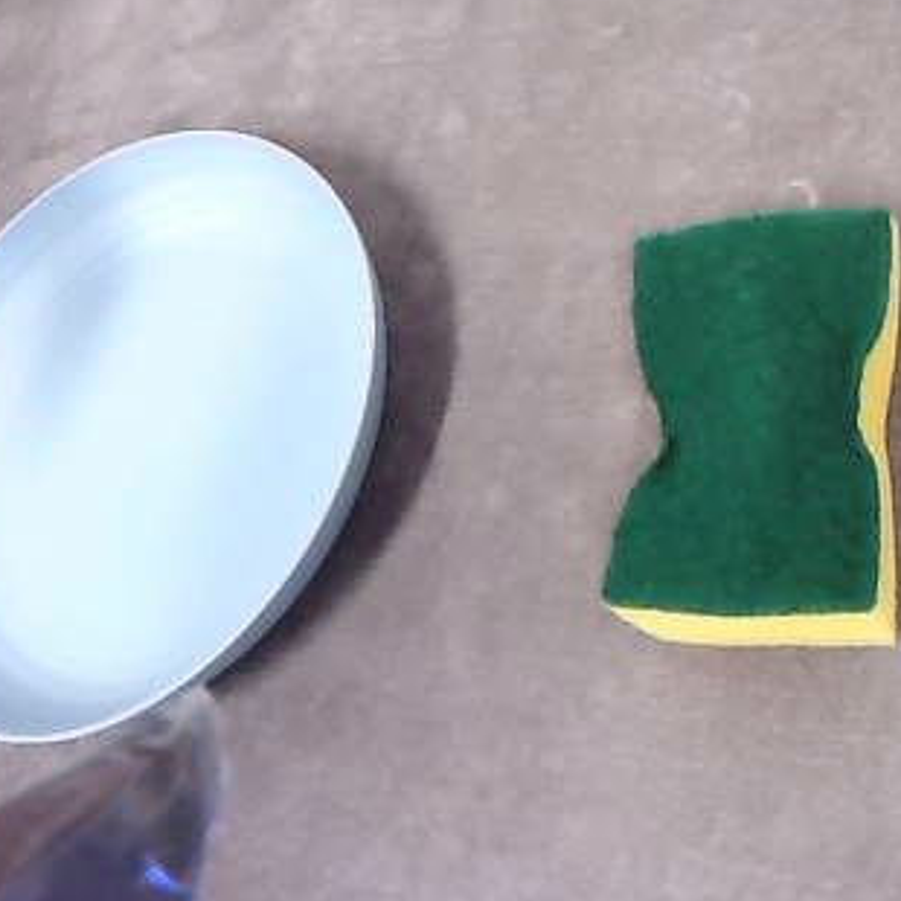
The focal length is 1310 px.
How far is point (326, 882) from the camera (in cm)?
34.9
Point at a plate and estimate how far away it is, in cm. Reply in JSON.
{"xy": [120, 431], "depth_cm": 42.6}
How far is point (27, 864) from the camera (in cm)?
9.3
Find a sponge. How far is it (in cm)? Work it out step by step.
Pixel: (757, 425)
Edges: (750, 643), (754, 215)
Apparent size = sqrt((754 - 750)**2 + (643 - 215)**2) = 428 px
True size ~ 10.2 cm
Depth = focal length * true size / apparent size = 1310 * 10.2 / 428 = 31.2 cm
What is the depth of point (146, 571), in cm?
40.2
